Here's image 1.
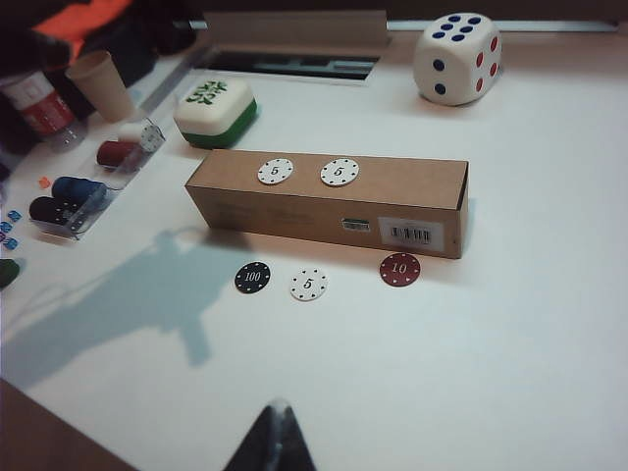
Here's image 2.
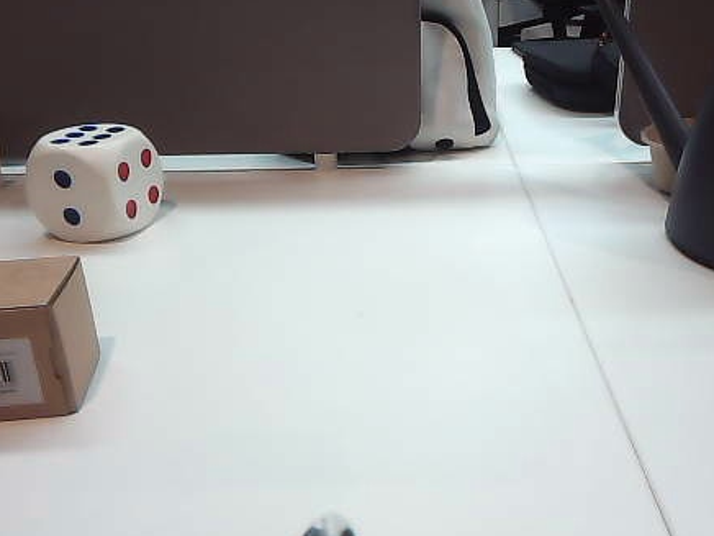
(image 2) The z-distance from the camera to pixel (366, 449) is 0.378 meters.
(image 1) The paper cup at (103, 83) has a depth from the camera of 0.711 meters.
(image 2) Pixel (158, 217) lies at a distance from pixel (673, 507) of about 0.503 meters.
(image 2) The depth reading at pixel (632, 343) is 0.453 meters.
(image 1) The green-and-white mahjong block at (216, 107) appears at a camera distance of 0.599 meters.
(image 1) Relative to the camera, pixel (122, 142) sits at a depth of 0.640 meters.
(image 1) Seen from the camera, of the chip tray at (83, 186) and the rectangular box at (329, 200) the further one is the chip tray.
